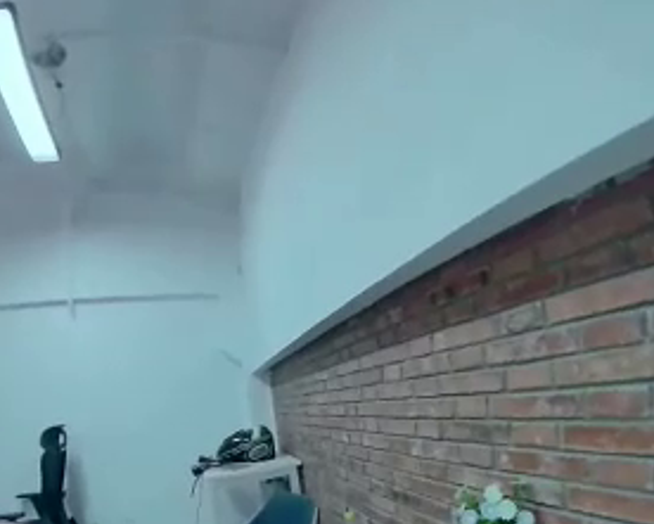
Question: Now determine: the spot at (209, 247) or the spot at (470, 152), which is farther from the camera?
Answer: the spot at (209, 247)

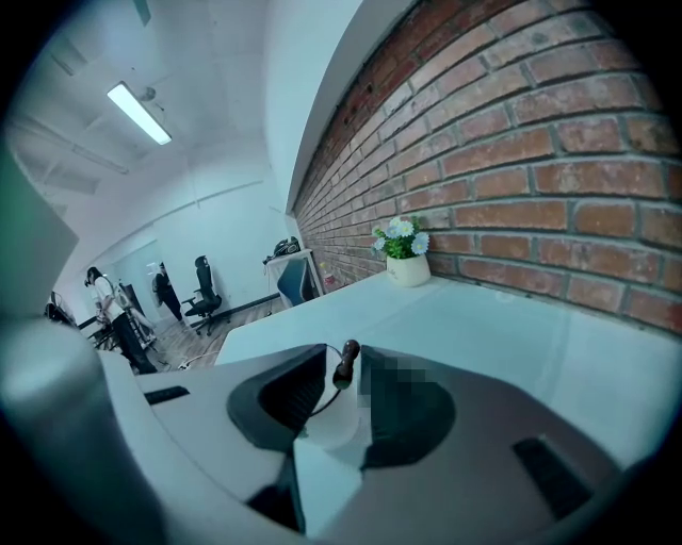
Question: Now determine: the spot at (330, 158) or the spot at (386, 139), which is farther from the camera?
Answer: the spot at (330, 158)

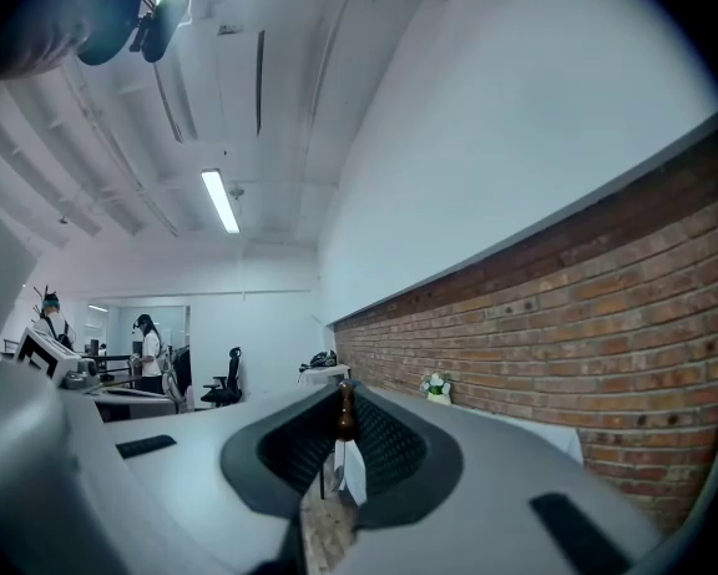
Question: Now determine: the spot at (314, 311) or the spot at (400, 343), which is farther from the camera?
Answer: the spot at (314, 311)

